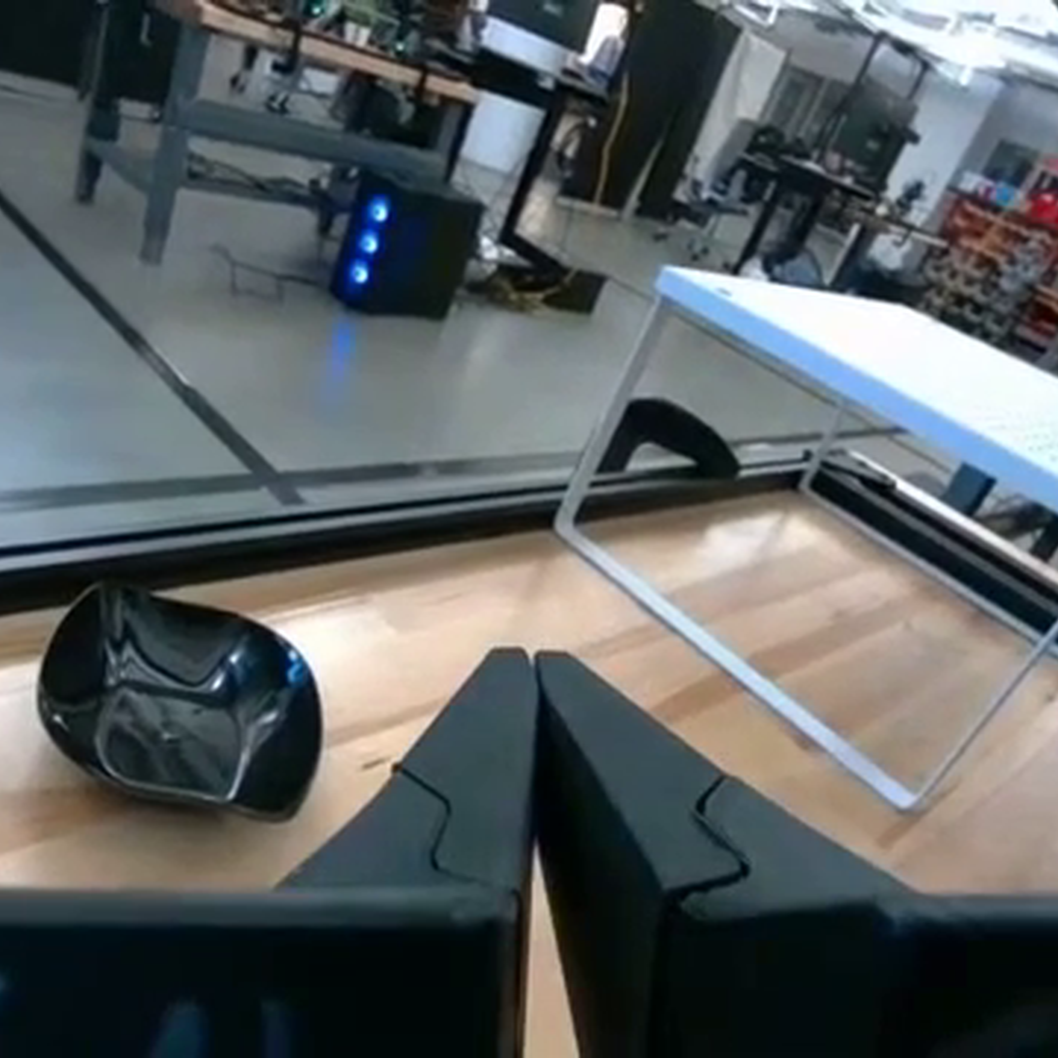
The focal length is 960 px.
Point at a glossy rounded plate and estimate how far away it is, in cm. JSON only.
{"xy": [177, 697], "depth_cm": 29.8}
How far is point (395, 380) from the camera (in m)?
3.154
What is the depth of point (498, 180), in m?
4.534
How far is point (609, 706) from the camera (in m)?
0.090
